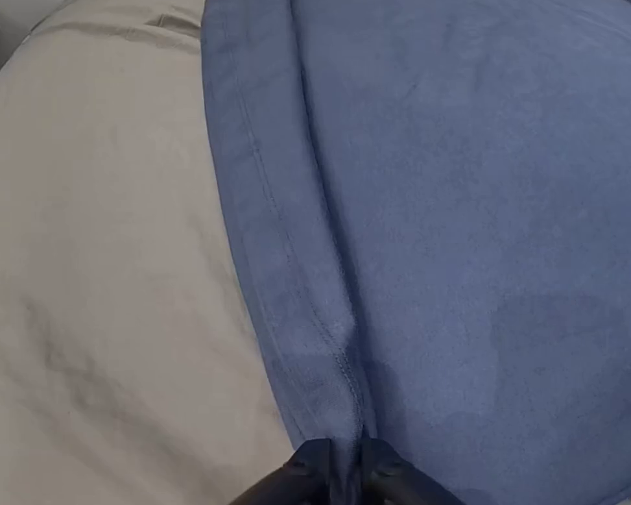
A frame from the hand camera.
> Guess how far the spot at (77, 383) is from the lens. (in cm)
16.9 cm
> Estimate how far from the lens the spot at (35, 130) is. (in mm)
340 mm
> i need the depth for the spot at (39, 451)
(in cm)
15.3 cm
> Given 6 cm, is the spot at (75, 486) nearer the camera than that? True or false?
False
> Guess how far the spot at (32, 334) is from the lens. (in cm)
18.9 cm
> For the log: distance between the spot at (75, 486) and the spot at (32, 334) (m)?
0.100 m
